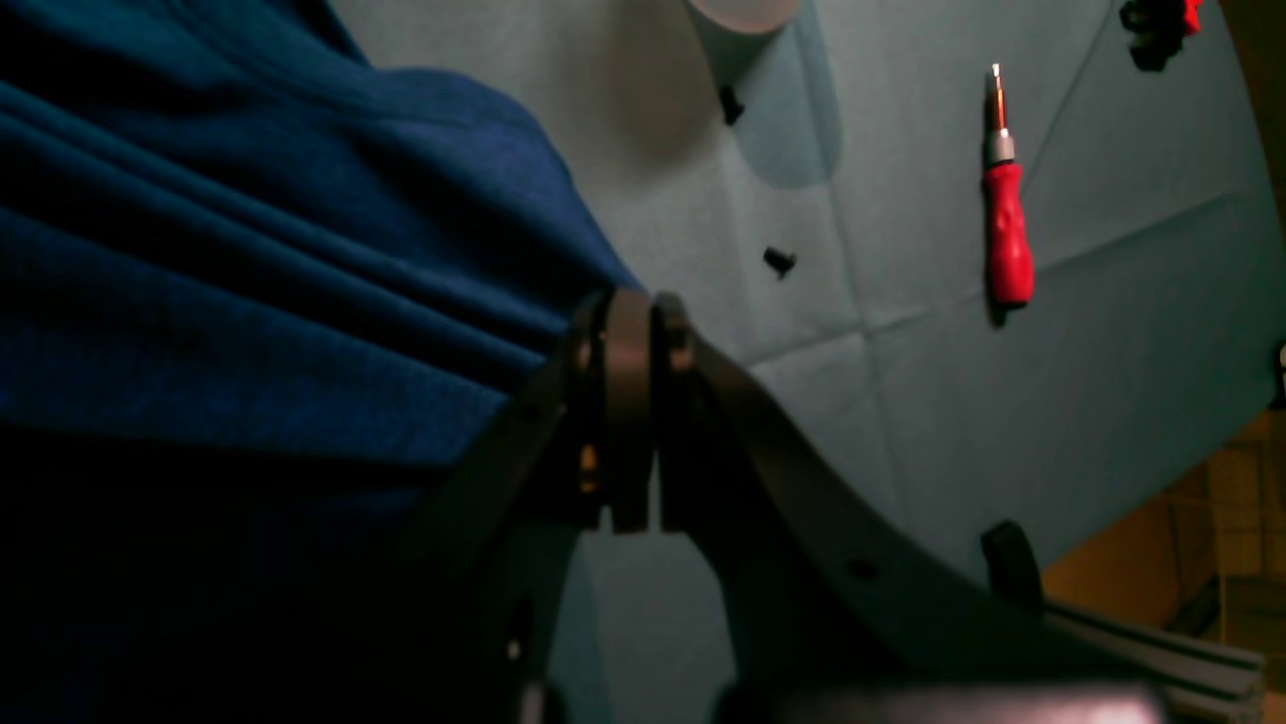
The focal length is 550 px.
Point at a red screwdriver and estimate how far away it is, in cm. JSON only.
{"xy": [1011, 273], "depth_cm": 31.6}
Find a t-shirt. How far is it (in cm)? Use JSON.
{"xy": [305, 252], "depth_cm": 16.8}
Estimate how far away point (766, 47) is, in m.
0.269
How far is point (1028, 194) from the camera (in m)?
0.346
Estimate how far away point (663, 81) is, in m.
0.245
